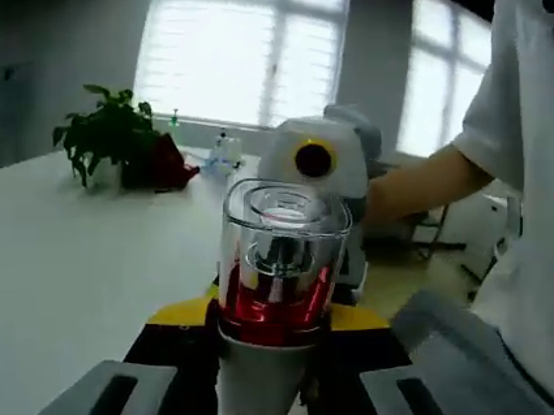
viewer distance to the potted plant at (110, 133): 70.8 centimeters
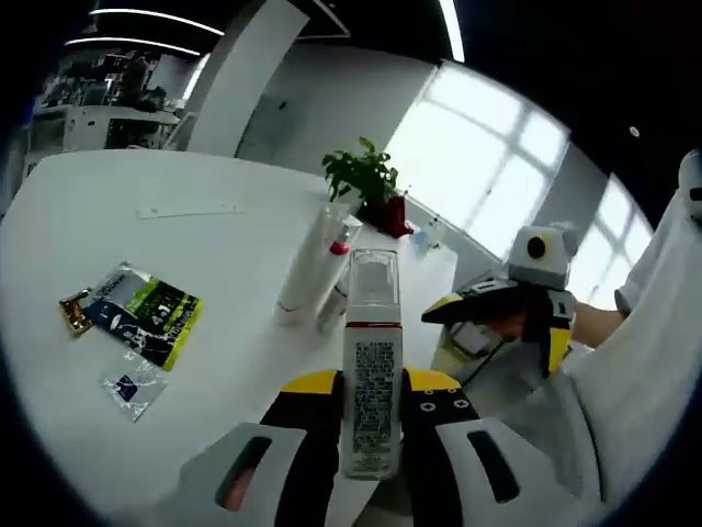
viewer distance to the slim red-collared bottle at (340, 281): 31.3 centimeters
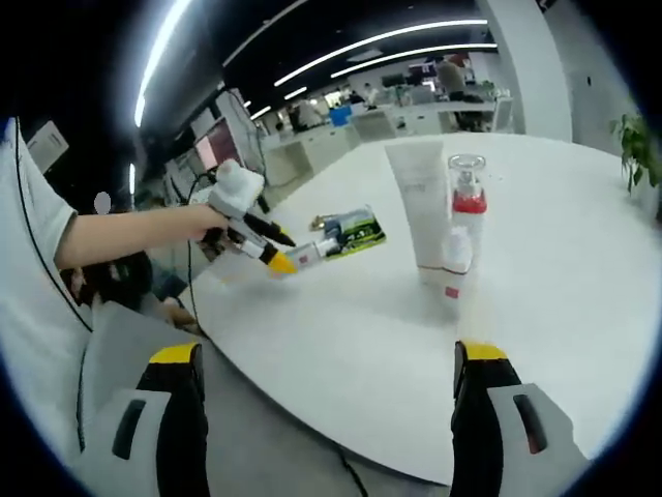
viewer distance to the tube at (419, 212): 22.2 centimeters
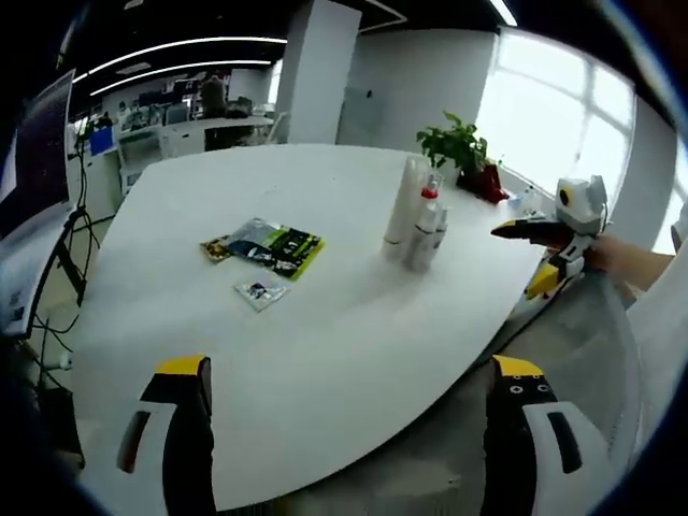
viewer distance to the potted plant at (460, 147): 85.9 centimeters
